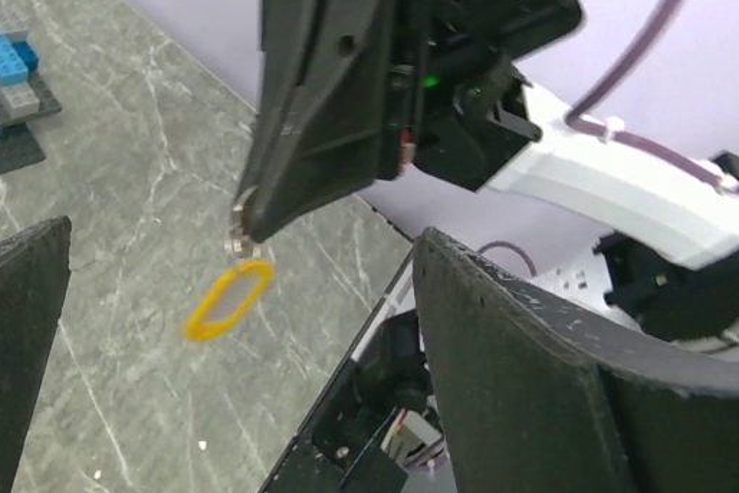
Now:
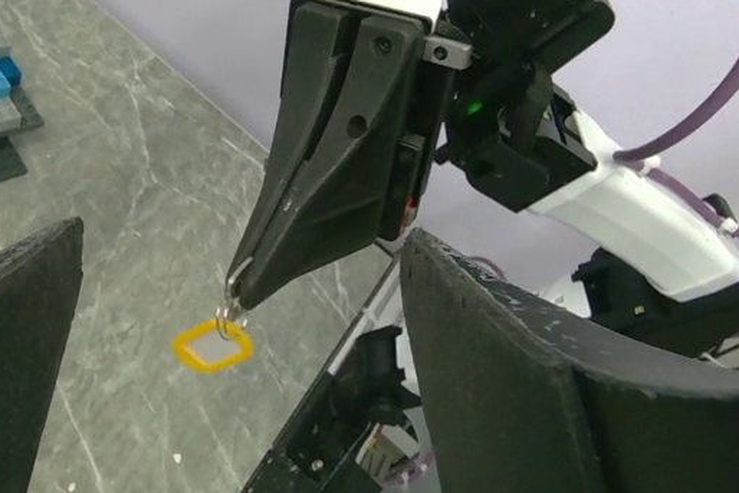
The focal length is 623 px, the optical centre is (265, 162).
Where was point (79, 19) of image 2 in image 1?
[94, 4]
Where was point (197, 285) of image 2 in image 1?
[218, 271]
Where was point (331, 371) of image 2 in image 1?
[354, 358]
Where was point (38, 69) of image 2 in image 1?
[53, 55]
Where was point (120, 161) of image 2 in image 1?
[138, 147]
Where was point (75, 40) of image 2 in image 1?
[90, 26]
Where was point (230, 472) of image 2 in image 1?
[256, 459]
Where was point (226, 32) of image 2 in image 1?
[243, 16]
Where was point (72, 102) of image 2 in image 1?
[89, 88]
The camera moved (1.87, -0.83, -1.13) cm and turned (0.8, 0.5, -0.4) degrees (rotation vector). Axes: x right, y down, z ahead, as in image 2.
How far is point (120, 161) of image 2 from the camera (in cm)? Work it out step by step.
In image 1: (138, 147)
Lens distortion: small
Corrected for the turn = (138, 147) rotated by (-0.8, -0.5, 0.4) degrees = (132, 155)
Shift in x = 132 - 120 = 12 px
Pixels from centre = 132 - 265 = -133 px
Depth = (focal length × move right - pixels from centre × move ahead) / shift = (623 × 1.87 - (-133) × (-1.13)) / 12 = (1165.01 - 150.29) / 12 = 1014.72 / 12 = 84.6 cm
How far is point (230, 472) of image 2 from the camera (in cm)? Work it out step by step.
In image 1: (256, 459)
Lens distortion: small
Corrected for the turn = (256, 459) rotated by (-0.8, -0.5, 0.4) degrees = (248, 470)
Shift in x = 248 - 230 = 18 px
Pixels from centre = 248 - 265 = -17 px
Depth = (focal length × move right - pixels from centre × move ahead) / shift = (623 × 1.87 - (-17) × (-1.13)) / 18 = (1165.01 - 19.21) / 18 = 1145.8 / 18 = 63.7 cm
